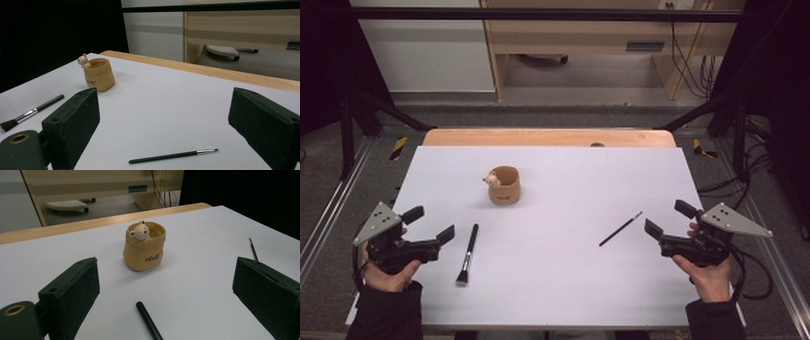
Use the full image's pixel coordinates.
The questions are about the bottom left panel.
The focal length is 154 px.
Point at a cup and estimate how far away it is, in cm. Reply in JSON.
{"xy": [144, 251], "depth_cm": 28.7}
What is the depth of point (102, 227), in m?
0.443
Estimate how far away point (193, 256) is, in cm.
37.7
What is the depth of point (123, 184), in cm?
147.6
